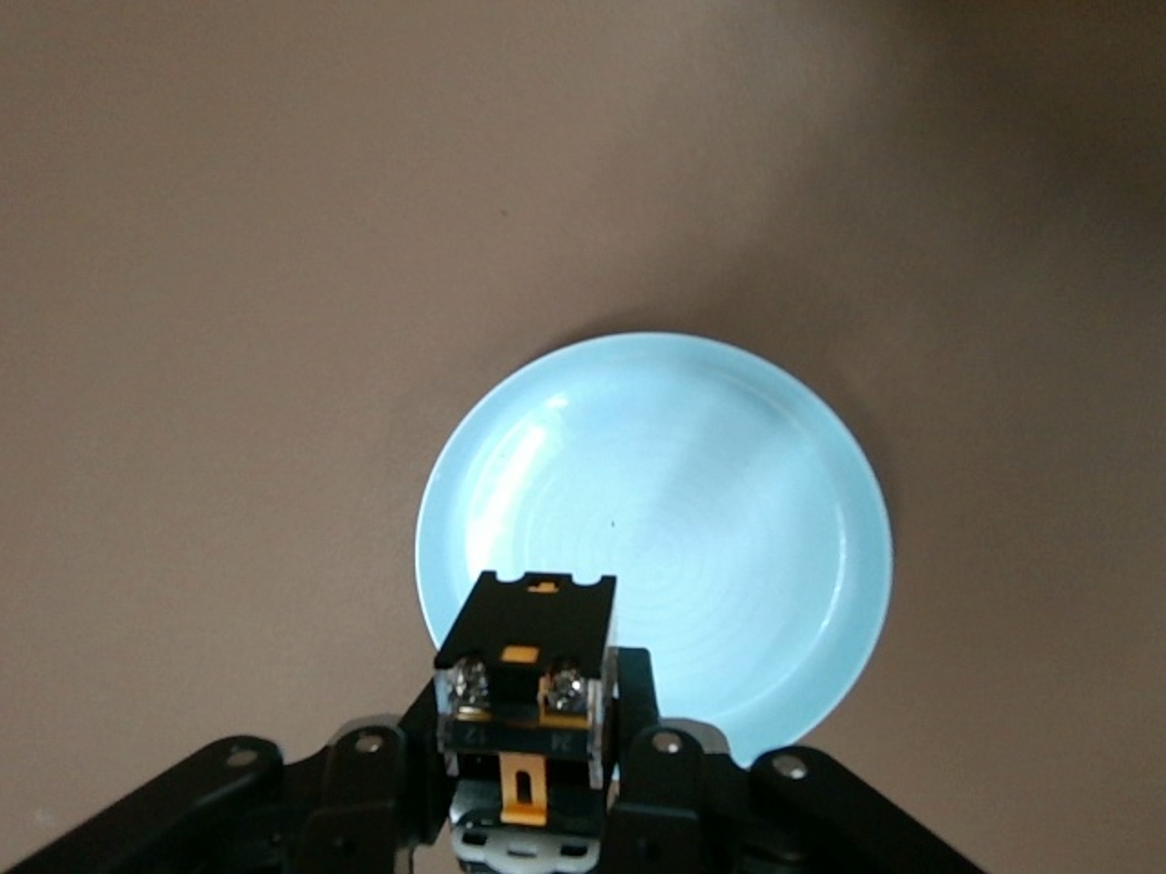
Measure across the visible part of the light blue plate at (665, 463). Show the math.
True span ~ 17.9 cm
Edges: (448, 440), (884, 611)
Span in pixels = sqrt((884 - 448)**2 + (611 - 440)**2) = 468 px
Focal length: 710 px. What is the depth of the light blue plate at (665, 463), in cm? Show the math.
Depth = focal length * true span / span in pixels = 710 * 17.9 / 468 = 27.2 cm
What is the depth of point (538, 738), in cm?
11.9
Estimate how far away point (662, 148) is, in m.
0.262
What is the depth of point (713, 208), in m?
0.264
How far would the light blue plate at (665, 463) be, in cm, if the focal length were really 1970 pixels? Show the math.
Depth = focal length * true span / span in pixels = 1970 * 17.9 / 468 = 75.3 cm
